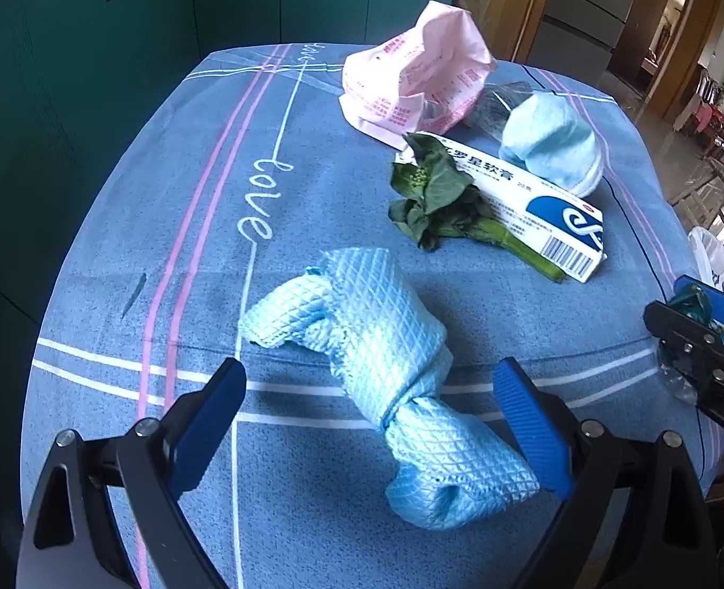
Is the pink bag @ (413, 75) or is pixel (404, 406) the farther one from the camera? -> the pink bag @ (413, 75)
Can you tell if the blue face mask @ (556, 144) is more than 40 centimetres away from the camera? Reply YES or NO. -> NO
The leafy vegetable stalk @ (445, 202) is how far from the camera? -> roughly 14.6 centimetres
Need depth of the twisted light blue cloth @ (382, 356) from the camera. -> roughly 10.5 centimetres
camera to pixel (392, 109) distance pls -> roughly 18.6 centimetres
What depth would a depth sensor at the camera report for pixel (211, 138)? -> roughly 20.5 centimetres
Determine whether pixel (613, 414) is located at a distance greater than 6 centimetres from the camera. Reply YES or NO. -> YES
pixel (185, 186) further from lens than pixel (243, 296)
Reply YES or NO. -> YES
